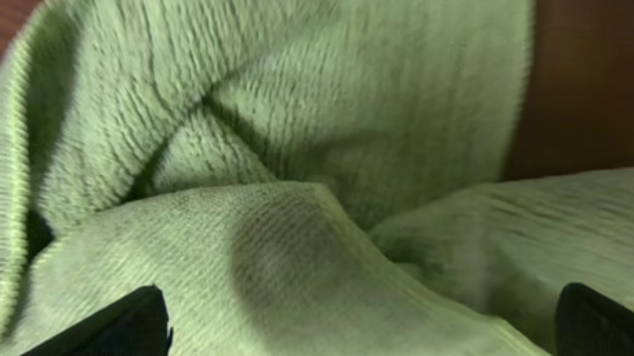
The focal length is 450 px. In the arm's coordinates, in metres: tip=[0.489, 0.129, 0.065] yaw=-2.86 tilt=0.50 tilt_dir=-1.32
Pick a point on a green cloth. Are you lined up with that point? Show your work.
Green cloth: pixel (231, 144)
Going straight down, the gripper lands at: (353, 284)
Error right in the image ~ -0.043 m
Error up in the image ~ 0.044 m
Image right, in the arm's axes = (cos(yaw), sin(yaw)) = (cos(-2.86), sin(-2.86)) = (-0.961, -0.278)
Image up, in the arm's axes = (-sin(yaw), cos(yaw)) = (0.278, -0.961)
Move = error right * image right + error up * image up = -0.043 * (-0.961, -0.278) + 0.044 * (0.278, -0.961) = (0.054, -0.030) m
Goal = tip + move = (0.489, 0.129) + (0.054, -0.030) = (0.543, 0.099) m
Distance to move = sqrt(0.054**2 + (-0.030)**2) = 0.062 m
Lined up (within 0.02 m)? 0.062 >= 0.02, so no
